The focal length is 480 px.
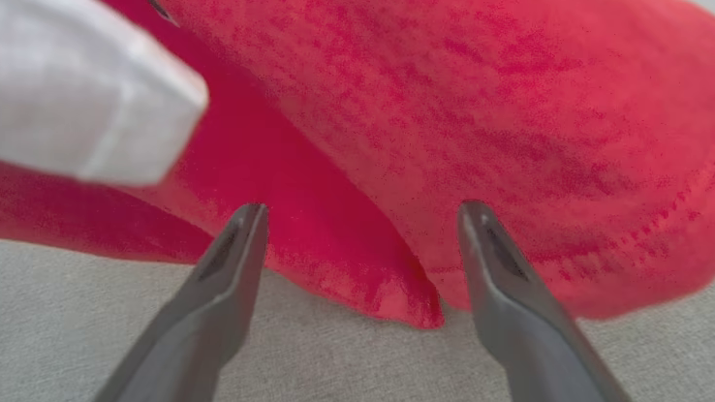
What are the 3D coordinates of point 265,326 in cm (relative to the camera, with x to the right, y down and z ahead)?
(-4.5, 6.2, 23.4)

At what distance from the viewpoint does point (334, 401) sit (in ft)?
0.66

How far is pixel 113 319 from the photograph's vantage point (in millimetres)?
256

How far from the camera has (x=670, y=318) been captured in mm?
202

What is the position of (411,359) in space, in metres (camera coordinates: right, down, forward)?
(0.024, 0.071, 0.209)

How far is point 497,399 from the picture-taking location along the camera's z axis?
190 millimetres

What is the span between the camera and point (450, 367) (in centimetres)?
20.3

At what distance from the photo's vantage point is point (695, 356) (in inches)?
7.43

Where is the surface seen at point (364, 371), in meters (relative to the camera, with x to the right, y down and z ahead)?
(0.003, 0.075, 0.208)

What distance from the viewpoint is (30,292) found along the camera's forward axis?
286 millimetres

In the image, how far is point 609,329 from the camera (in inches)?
7.98

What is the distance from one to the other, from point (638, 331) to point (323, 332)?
0.466ft

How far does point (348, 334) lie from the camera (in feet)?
0.73
